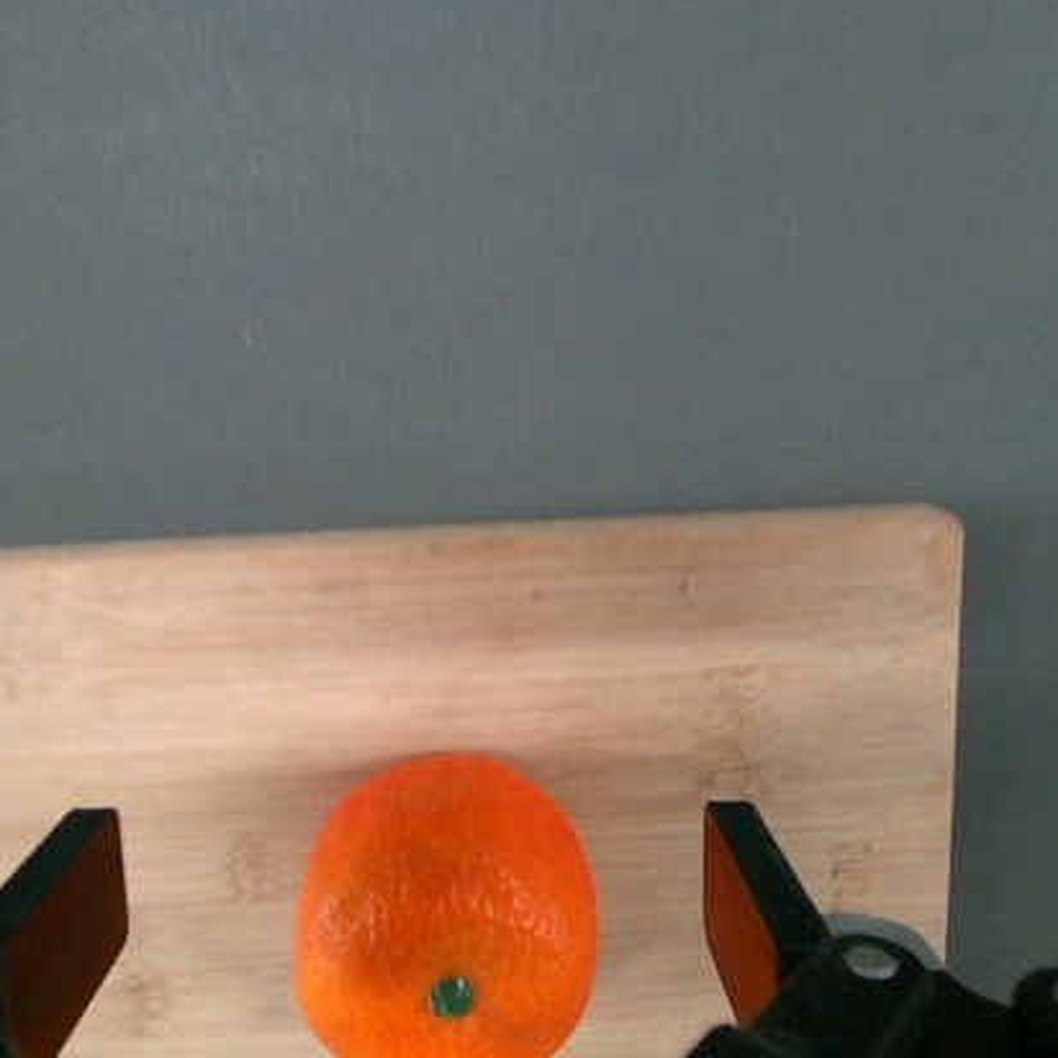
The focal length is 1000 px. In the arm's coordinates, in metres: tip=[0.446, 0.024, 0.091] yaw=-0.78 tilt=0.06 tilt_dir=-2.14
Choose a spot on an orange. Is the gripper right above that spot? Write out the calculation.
Orange: pixel (448, 918)
Going straight down, the gripper lands at: (434, 698)
Error right in the picture ≈ 0.003 m
Error up in the picture ≈ -0.026 m
Picture right, in the arm's axes = (cos(yaw), sin(yaw)) = (cos(-0.78), sin(-0.78)) = (0.711, -0.703)
Picture up, in the arm's axes = (-sin(yaw), cos(yaw)) = (0.703, 0.711)
Move = error right × picture right + error up × picture up = 0.003 × (0.711, -0.703) + (-0.026) × (0.703, 0.711) = (-0.016, -0.021) m
Target = tip + move = (0.446, 0.024) + (-0.016, -0.021) = (0.430, 0.003) m
Distance to move = √((-0.016)² + (-0.021)²) = 0.026 m
Lined up (within 0.02 m)? 0.026 ≥ 0.02, so no
